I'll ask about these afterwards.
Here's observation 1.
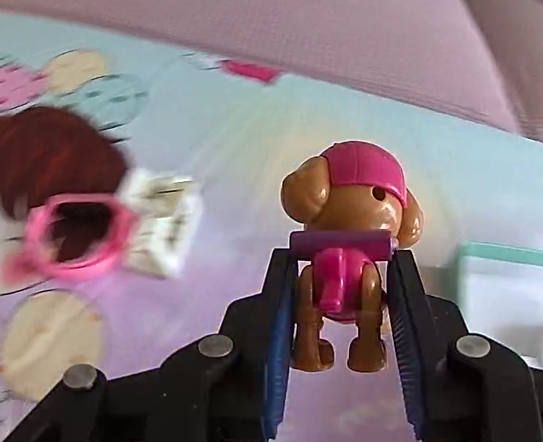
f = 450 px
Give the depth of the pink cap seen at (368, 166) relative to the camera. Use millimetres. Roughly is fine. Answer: approx. 131 millimeters
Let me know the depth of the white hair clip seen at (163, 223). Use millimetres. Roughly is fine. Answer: approx. 242 millimeters
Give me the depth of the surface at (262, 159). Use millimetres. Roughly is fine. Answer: approx. 299 millimeters
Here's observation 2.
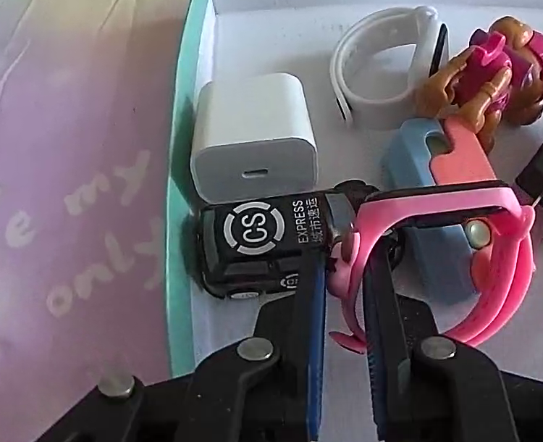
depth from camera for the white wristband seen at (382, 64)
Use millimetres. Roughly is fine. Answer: approx. 194 millimeters
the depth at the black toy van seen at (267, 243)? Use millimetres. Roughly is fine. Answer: approx. 138 millimeters
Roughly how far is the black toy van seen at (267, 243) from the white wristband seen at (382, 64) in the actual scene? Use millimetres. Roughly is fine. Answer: approx. 110 millimeters
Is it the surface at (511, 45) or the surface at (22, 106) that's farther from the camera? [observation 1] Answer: the surface at (511, 45)
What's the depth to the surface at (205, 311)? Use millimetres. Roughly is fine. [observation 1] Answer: approx. 234 millimeters
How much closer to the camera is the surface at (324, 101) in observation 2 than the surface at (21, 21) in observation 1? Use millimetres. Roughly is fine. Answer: 165 millimeters
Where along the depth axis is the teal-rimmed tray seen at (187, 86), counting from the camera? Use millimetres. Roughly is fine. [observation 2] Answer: approx. 172 millimeters
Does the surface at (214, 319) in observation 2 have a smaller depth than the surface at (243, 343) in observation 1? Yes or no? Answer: no
